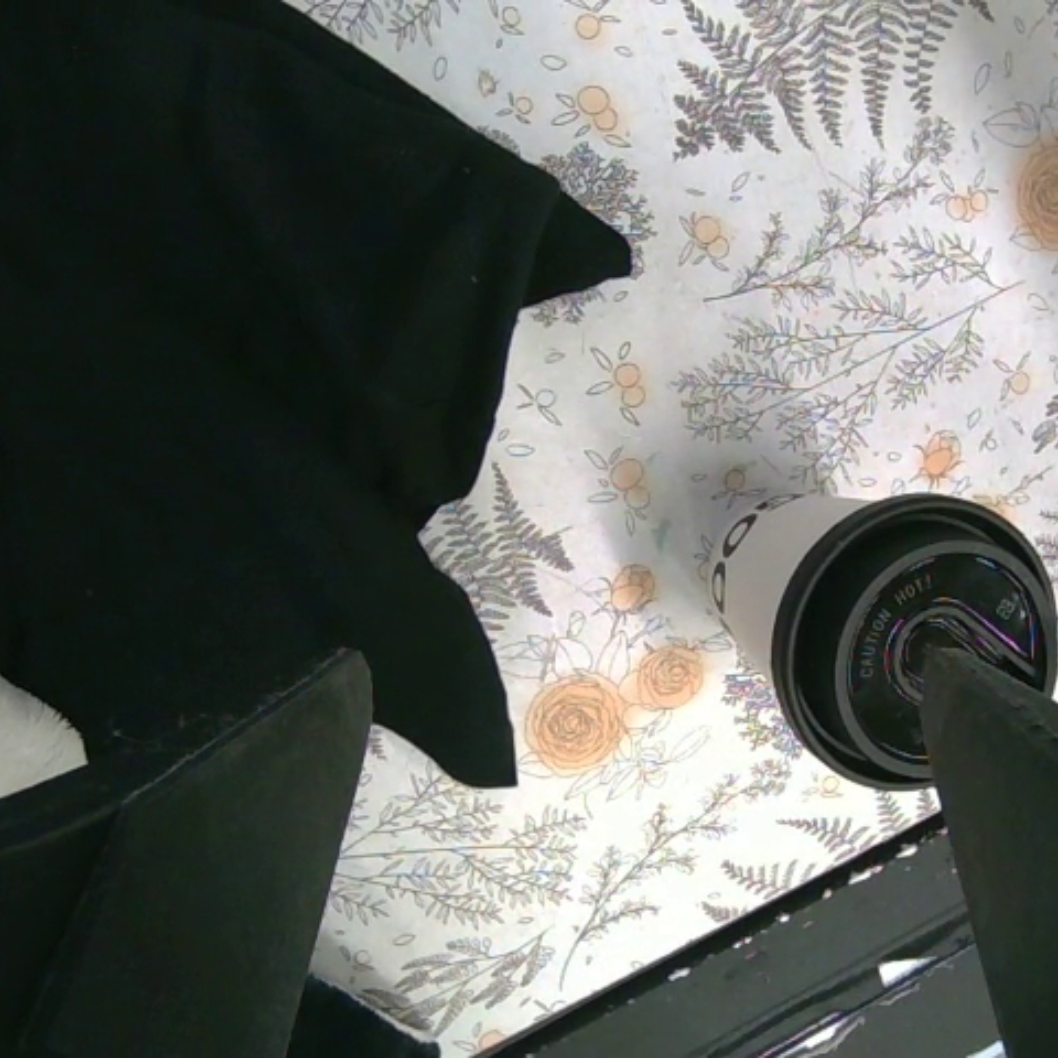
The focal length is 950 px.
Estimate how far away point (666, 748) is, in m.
0.38
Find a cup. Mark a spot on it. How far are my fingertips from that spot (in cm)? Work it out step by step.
Where the fingertips would meet: pixel (649, 658), depth ≈ 14.9 cm
Cup: pixel (856, 583), depth ≈ 25.8 cm
Forward = object depth - fingertip depth = 25.8 - 14.9 = 10.9 cm
Right of the fingertips ≈ 5.5 cm
Down from the fingertips ≈ -0.7 cm
Straight-line distance = √(forward² + right² + down²) = √(10.9² + 5.5² + (-0.7)²) = 12.2 cm
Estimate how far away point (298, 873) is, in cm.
11.8
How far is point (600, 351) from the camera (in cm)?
34.7
